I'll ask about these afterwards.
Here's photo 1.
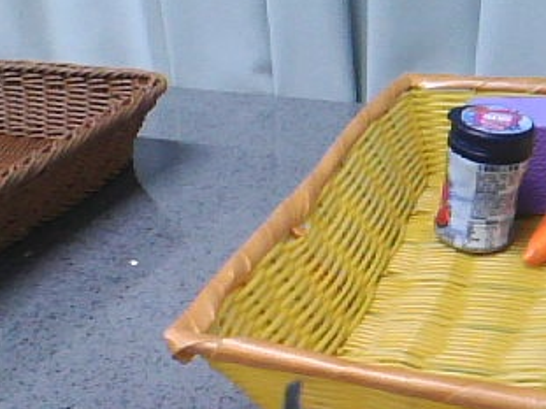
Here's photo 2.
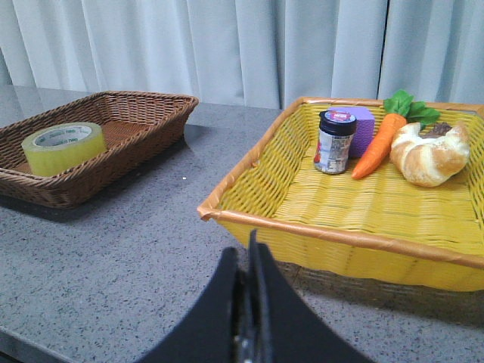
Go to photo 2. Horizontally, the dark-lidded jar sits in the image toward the right.
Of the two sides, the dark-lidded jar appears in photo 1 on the right.
